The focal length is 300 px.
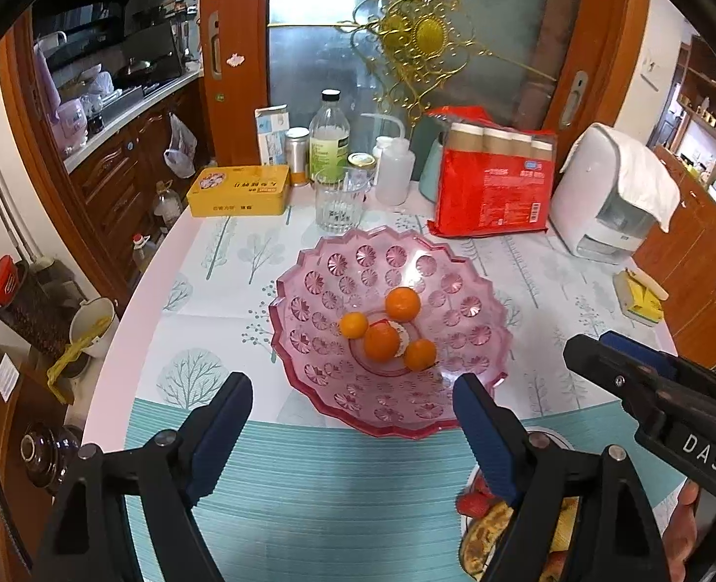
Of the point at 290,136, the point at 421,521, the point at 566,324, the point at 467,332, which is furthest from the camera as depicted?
the point at 290,136

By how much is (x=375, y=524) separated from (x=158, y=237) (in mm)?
1633

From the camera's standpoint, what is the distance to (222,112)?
0.520 metres

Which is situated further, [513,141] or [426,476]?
[513,141]

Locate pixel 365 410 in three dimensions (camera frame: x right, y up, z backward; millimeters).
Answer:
(8, -116, -281)

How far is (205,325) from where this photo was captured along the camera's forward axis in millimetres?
365

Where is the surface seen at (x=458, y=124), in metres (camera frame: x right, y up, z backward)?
(0.161, 0.267, -0.413)

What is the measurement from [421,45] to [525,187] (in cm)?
33.5

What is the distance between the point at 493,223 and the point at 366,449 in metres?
0.428

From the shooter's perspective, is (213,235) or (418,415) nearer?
(418,415)

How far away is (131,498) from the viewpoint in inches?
8.22

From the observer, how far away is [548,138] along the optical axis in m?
0.469

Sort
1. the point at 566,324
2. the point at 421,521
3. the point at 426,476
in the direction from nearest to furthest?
the point at 421,521 < the point at 426,476 < the point at 566,324

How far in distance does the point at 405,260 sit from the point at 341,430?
0.790ft

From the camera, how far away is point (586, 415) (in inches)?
13.02

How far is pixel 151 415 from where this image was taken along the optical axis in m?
0.279

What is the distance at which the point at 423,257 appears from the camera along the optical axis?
0.414 meters

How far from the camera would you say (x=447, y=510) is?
0.256 metres

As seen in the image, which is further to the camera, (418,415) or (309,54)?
(309,54)

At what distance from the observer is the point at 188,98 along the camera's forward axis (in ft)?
4.558

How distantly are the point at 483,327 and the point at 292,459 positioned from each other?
0.270 m

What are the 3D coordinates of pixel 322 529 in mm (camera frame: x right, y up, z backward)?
(-34, -241, -236)

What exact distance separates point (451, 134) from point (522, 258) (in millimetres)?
269
